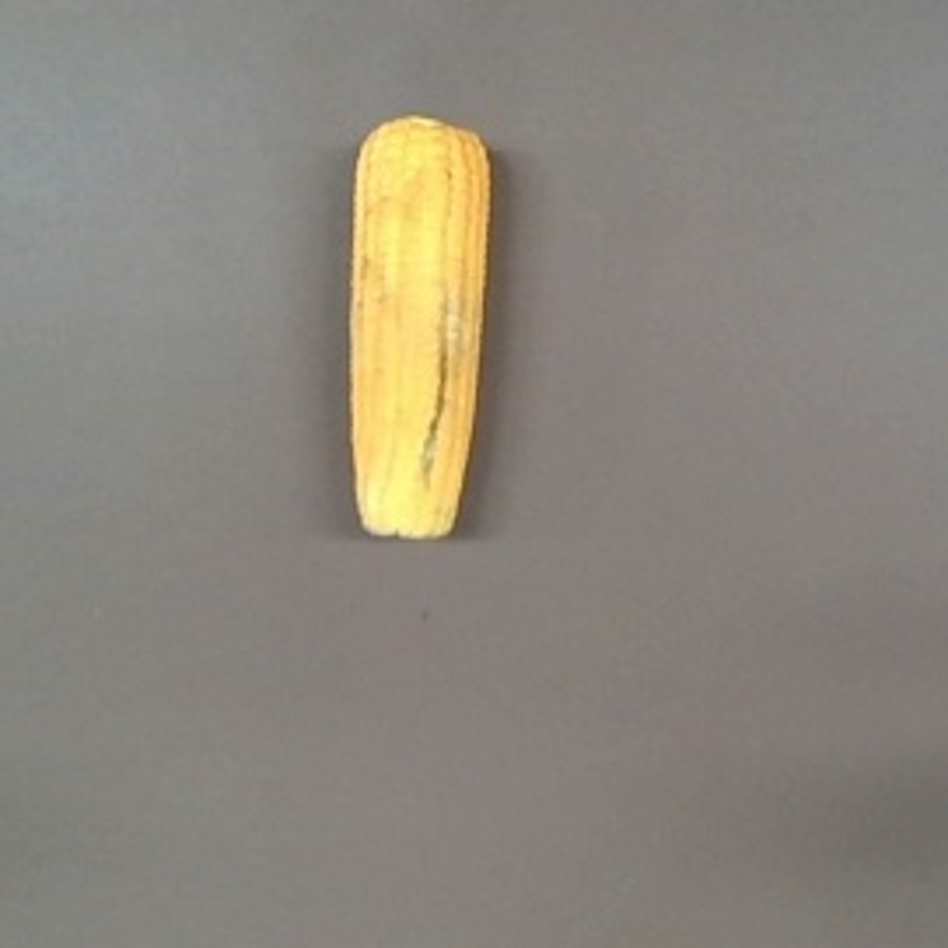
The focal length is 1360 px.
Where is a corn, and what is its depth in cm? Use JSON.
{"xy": [414, 334], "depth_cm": 49.5}
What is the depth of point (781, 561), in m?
0.56
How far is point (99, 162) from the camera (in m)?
0.53
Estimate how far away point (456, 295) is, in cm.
49.6
